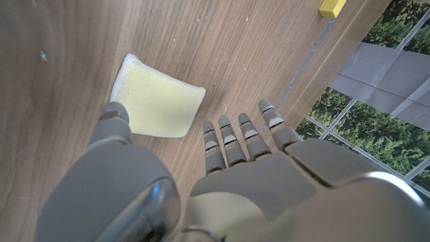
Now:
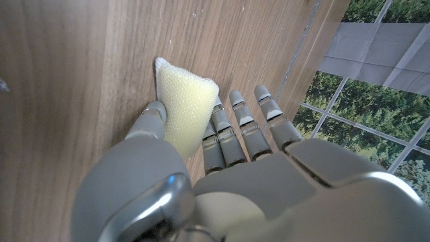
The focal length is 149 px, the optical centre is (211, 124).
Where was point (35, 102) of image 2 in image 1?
[63, 72]
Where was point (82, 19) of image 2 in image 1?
[104, 15]
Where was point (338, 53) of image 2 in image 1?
[353, 73]
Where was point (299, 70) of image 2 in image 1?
[306, 83]
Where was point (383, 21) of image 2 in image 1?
[405, 49]
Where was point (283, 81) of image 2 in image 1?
[286, 91]
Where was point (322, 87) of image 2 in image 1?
[329, 104]
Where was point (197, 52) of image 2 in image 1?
[198, 52]
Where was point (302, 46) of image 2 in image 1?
[310, 60]
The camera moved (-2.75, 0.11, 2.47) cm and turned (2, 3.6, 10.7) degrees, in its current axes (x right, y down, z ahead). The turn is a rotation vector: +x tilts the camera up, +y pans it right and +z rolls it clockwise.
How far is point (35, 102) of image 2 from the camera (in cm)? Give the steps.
In image 1: (63, 72)
Lens distortion: small
Corrected for the turn = (63, 72) rotated by (-2, -3.6, -10.7) degrees = (37, 105)
Disparity in y = 105 - 102 = 3 px, too small to triangulate
Estimated depth: about 9.4 cm
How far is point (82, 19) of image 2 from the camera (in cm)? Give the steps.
In image 1: (104, 15)
Lens distortion: small, but non-square pixels can throw off triangulation
Estimated depth: about 9.3 cm
